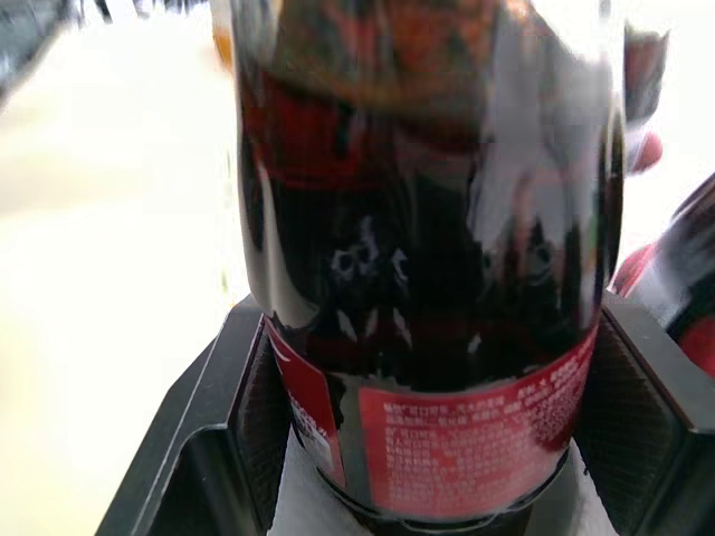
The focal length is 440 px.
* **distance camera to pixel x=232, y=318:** 7 cm.
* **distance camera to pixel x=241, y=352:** 7 cm.
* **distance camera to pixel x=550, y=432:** 6 cm.
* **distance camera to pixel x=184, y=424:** 6 cm.
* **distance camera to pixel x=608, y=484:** 7 cm.
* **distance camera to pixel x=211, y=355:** 7 cm.
